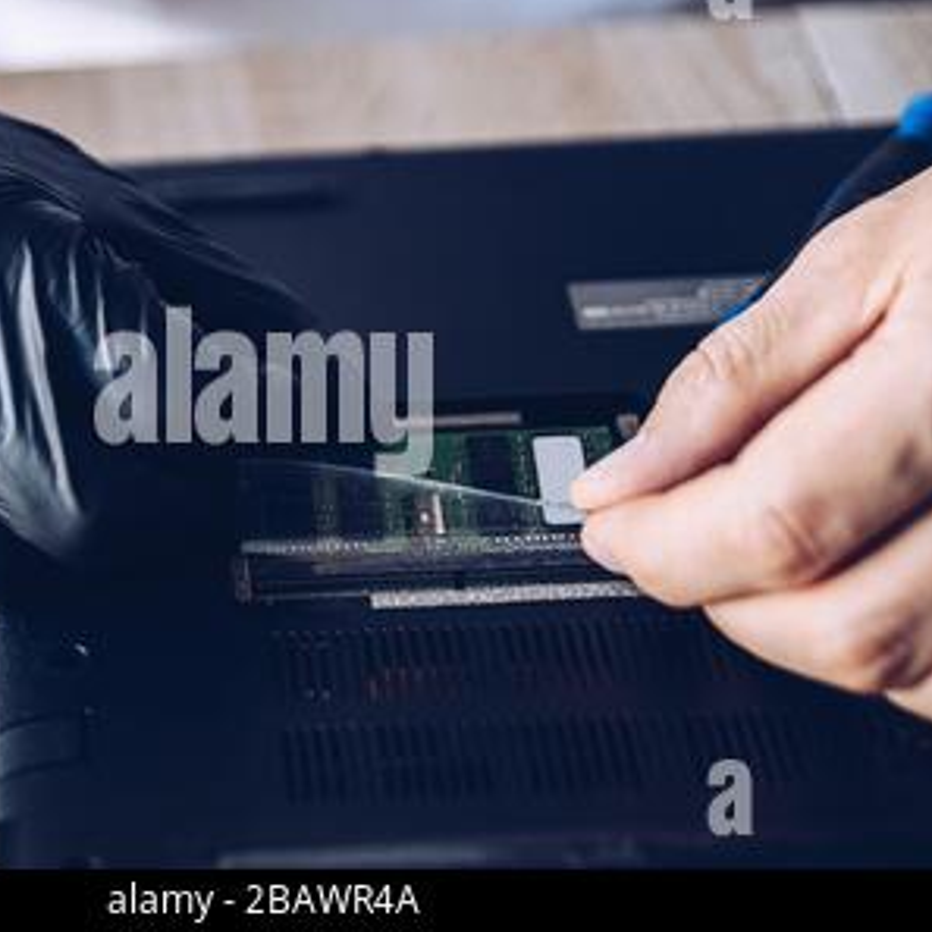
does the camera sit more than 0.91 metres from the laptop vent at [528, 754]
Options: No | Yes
No
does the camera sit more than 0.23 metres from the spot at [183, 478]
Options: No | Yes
Yes
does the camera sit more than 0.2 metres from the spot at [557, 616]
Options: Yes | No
Yes
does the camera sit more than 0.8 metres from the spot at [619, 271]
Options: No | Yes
No
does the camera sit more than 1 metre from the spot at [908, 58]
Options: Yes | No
No
